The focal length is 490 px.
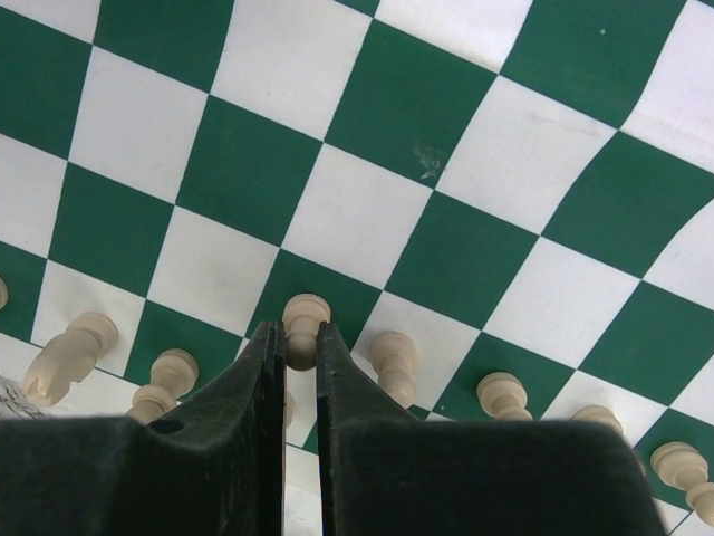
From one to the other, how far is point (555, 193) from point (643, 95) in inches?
1.34

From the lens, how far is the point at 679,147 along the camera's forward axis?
14.5 cm

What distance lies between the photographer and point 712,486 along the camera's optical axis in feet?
0.55

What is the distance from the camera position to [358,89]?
0.14m

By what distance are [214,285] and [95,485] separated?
0.14 metres

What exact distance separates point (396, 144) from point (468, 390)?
0.09 metres

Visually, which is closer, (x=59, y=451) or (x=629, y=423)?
(x=59, y=451)

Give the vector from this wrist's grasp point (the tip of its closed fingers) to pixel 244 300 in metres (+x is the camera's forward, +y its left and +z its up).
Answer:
(0.017, 0.022, 0.008)

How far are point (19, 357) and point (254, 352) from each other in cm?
12.5

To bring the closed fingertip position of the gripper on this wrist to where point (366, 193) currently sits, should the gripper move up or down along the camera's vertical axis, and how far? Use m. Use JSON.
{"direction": "up", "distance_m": 0.043}

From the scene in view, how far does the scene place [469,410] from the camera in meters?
0.18

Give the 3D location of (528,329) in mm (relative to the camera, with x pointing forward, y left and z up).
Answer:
(168, -58, -21)

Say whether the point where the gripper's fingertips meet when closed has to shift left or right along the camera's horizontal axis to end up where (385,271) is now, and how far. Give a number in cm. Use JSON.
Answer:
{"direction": "right", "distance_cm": 2.6}

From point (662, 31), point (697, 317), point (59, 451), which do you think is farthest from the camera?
point (697, 317)

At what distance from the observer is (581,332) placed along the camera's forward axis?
16.8cm

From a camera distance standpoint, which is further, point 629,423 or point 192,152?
point 629,423

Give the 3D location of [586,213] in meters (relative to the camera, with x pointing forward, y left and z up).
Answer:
(0.154, -0.070, 0.017)

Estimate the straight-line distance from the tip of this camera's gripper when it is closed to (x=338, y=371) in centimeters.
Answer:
5.0

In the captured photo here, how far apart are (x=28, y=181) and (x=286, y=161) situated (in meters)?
0.09

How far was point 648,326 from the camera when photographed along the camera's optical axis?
167 millimetres

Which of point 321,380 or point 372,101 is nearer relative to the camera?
point 321,380

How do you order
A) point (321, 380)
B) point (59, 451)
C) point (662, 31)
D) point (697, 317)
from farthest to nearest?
point (697, 317), point (662, 31), point (321, 380), point (59, 451)

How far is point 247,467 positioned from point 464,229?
11.2cm

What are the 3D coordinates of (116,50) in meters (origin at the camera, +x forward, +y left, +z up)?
(0.137, 0.071, 0.064)

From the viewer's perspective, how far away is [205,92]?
0.464 ft

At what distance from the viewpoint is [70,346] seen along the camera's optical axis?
0.15m

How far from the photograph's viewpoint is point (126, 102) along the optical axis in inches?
5.61
